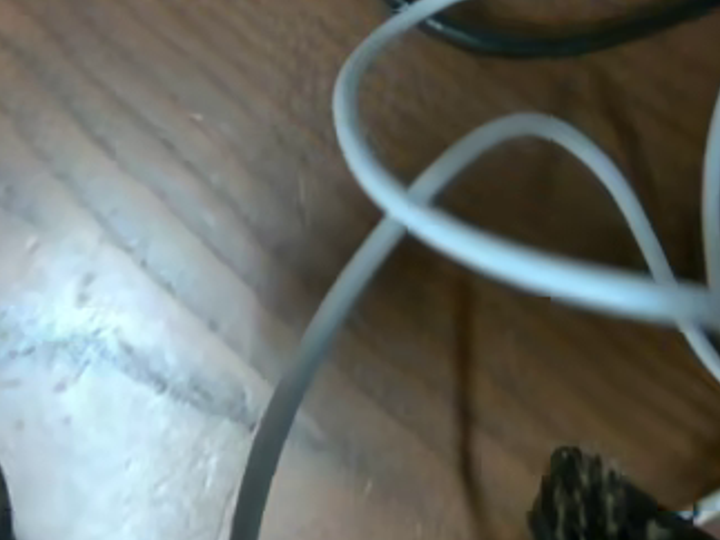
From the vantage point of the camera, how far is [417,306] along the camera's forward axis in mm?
143

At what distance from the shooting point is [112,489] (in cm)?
15.2

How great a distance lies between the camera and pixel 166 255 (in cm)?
14.3

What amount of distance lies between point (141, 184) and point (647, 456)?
111 millimetres

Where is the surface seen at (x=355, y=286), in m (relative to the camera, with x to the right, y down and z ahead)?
(-0.001, 0.003, 0.143)

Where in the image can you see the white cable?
[306, 371]

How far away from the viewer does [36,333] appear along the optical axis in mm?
147

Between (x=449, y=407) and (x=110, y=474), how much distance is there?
7.3 centimetres

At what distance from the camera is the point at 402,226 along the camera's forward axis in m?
0.140

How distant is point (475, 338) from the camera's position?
0.470ft

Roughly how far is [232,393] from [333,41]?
0.072 m

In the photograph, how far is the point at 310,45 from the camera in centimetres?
13.6

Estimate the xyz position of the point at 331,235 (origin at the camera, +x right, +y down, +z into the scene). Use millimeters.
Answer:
(-6, -7, 141)

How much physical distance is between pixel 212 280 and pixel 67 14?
0.060m

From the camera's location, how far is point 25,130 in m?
0.140
